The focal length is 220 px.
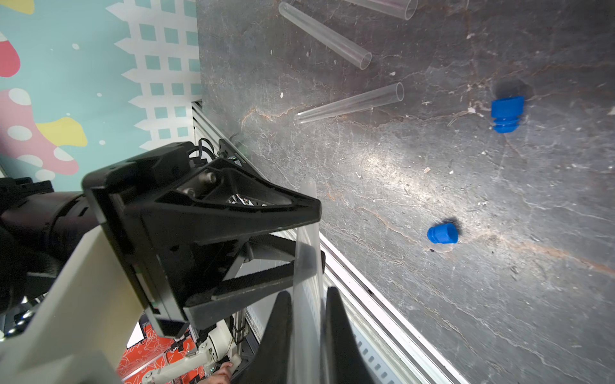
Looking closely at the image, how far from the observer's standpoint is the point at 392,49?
0.635 ft

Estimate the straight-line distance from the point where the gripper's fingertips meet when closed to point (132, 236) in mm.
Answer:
88

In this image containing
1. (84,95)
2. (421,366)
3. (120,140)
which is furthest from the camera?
(120,140)

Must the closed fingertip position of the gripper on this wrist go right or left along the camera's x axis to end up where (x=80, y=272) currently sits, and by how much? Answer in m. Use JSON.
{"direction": "left", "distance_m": 0.089}

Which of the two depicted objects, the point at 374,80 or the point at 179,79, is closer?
the point at 374,80

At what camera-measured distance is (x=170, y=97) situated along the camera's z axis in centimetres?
60.1

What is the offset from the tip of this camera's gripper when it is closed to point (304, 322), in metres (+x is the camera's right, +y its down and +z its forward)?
(0.000, -0.004, -0.015)

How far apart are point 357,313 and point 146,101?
0.676 meters

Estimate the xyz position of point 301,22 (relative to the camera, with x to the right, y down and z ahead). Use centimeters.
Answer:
(-0.1, -18.7, 26.3)

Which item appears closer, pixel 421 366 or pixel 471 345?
pixel 471 345

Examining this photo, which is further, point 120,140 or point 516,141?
point 120,140

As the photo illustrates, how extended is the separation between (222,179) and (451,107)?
0.183m

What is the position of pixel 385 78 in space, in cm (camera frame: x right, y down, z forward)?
(7.9, -9.5, 20.4)

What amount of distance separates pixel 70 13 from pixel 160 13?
0.161 metres

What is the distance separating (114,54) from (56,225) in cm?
54.5

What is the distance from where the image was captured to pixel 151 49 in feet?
1.726

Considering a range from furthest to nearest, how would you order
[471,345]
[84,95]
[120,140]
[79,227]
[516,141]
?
[120,140] > [84,95] > [471,345] > [516,141] > [79,227]

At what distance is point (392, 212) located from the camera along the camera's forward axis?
0.764ft

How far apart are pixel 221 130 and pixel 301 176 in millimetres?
292

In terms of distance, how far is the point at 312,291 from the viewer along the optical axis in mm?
90

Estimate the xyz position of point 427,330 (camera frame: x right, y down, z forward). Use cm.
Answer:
(13.7, 14.8, 23.6)

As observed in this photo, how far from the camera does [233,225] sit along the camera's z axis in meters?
0.107

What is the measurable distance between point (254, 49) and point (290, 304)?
0.367 m

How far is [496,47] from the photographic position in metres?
0.145

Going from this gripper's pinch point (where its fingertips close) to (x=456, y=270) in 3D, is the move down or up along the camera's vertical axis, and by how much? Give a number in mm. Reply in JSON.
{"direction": "down", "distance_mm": 22}

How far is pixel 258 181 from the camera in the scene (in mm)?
140

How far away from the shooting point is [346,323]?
77mm
